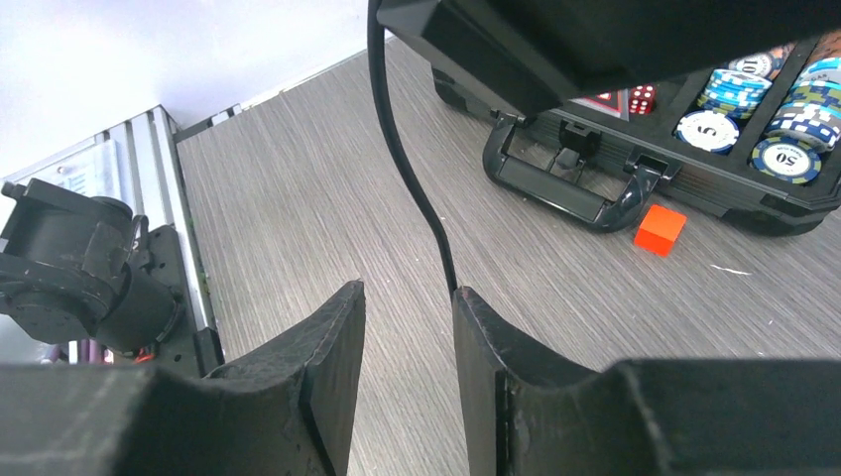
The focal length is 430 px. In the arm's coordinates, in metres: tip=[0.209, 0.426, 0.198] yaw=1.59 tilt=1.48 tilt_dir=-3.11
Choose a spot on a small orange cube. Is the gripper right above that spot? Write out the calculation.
Small orange cube: pixel (663, 222)
Spot straight below the gripper: (455, 415)
Offset right in the image ≈ 0.163 m
Offset up in the image ≈ 0.120 m
Image right, in the arm's axes = (cos(yaw), sin(yaw)) = (cos(1.59), sin(1.59)) = (-0.019, 1.000)
Image up, in the arm's axes = (-sin(yaw), cos(yaw)) = (-1.000, -0.019)
Move = offset right · image right + offset up · image up = 0.163 · (-0.019, 1.000) + 0.120 · (-1.000, -0.019) = (-0.123, 0.161) m
Target = tip + move = (0.209, 0.426) + (-0.123, 0.161) = (0.086, 0.587) m
Distance to move = √((-0.123)² + 0.161²) = 0.203 m
Lined up (within 0.02 m)? 0.203 ≥ 0.02, so no
